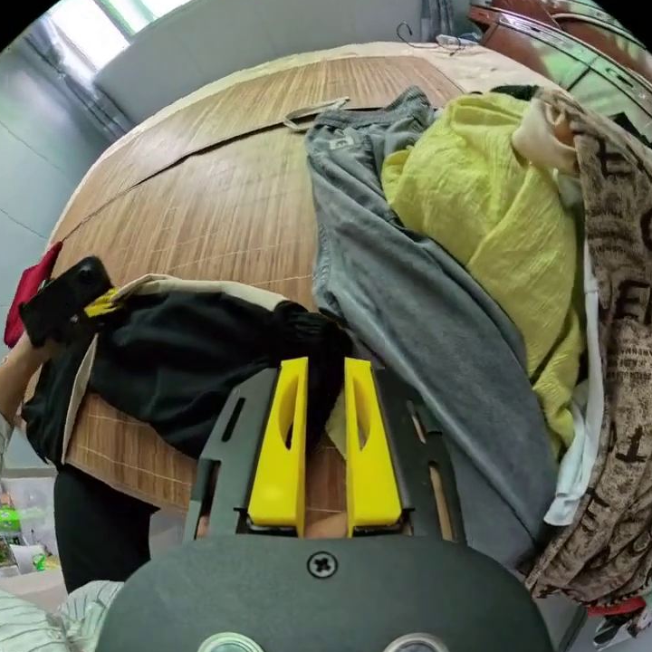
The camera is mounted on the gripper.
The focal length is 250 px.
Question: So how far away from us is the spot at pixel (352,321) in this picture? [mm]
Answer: 258

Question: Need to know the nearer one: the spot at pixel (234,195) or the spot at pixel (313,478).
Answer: spot at pixel (313,478)

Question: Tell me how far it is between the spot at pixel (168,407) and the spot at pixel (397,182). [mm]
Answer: 422

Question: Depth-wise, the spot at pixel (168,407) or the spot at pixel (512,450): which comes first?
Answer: spot at pixel (512,450)

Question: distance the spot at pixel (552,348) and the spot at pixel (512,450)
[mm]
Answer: 103

